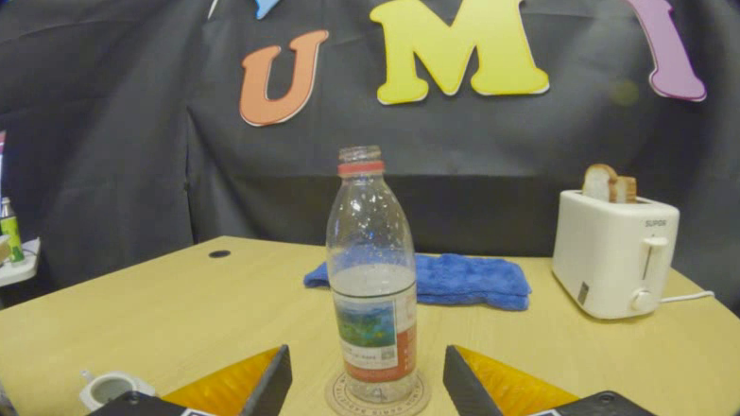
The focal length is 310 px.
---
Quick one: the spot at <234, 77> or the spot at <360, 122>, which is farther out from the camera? the spot at <234, 77>
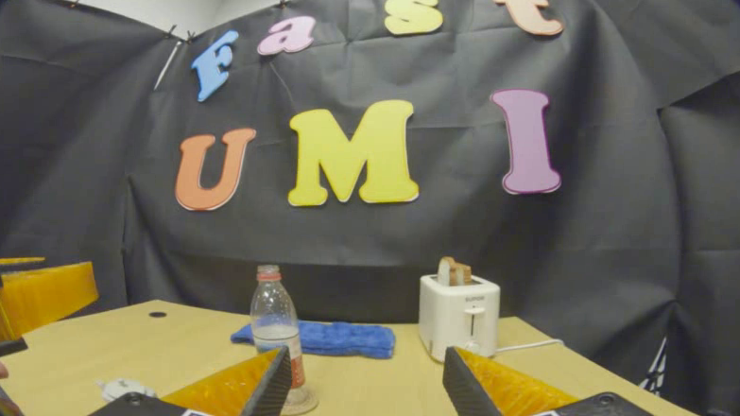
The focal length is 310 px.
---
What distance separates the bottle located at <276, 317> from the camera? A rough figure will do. about 14 inches
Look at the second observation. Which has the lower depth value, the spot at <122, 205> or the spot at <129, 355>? the spot at <129, 355>
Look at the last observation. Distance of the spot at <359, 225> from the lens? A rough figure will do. about 31 inches
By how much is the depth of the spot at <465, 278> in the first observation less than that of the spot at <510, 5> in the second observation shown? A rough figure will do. 12 inches
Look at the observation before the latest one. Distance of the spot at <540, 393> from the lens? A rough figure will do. about 3 inches
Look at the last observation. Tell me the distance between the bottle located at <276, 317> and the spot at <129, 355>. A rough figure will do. about 17 inches
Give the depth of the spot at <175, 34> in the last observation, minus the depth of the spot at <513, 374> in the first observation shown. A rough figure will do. 49 inches
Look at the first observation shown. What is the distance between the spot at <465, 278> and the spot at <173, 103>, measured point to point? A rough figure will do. about 51 inches
